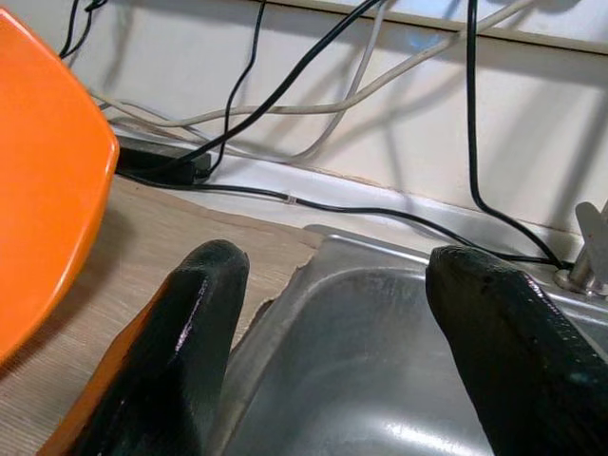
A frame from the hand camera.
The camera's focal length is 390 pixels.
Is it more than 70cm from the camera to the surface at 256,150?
no
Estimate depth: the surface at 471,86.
~29.4cm
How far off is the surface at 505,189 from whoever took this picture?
~39.7cm
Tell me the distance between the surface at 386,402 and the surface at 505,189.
~24.8cm
